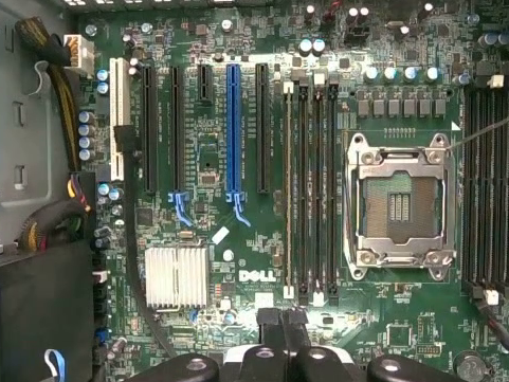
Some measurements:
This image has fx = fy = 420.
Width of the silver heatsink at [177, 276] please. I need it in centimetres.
That'd be about 4.4 centimetres.
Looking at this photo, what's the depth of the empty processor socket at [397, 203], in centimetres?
29.1 centimetres from the camera.
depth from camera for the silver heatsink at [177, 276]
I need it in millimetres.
About 298 millimetres from the camera.
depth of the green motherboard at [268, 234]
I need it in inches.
11.8 inches.
